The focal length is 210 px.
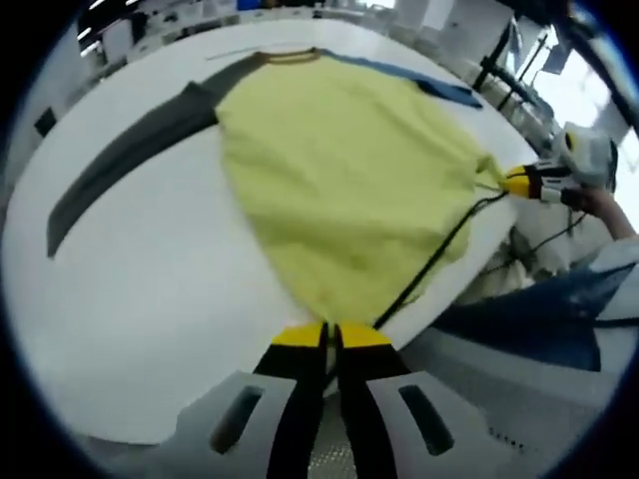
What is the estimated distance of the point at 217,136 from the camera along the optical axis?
0.574 feet

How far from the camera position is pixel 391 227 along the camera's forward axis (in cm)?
15.6

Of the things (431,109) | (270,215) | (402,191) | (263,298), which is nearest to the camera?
(263,298)

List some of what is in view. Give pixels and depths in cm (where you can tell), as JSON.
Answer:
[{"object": "grey sleeve", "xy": [125, 170]}, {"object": "yellow raglan shirt", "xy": [339, 170], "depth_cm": 17.2}]

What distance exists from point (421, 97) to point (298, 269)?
352 mm

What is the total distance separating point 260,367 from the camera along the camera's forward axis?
69 millimetres

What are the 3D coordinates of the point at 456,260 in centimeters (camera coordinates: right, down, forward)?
(10.8, 2.3, 15.4)

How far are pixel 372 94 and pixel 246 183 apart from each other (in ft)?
0.74

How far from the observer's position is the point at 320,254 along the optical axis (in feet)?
0.45

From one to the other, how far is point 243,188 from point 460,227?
0.621ft

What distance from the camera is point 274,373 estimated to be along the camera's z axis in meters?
0.07

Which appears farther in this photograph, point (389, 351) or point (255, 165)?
point (255, 165)

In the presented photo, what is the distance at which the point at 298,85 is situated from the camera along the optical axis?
234mm

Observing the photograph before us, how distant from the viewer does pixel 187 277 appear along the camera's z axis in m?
0.12

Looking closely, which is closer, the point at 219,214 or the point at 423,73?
the point at 219,214

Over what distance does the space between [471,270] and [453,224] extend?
4.6 cm

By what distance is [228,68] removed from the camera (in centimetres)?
24.5

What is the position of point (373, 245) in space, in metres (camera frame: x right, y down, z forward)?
(0.032, 0.009, 0.146)
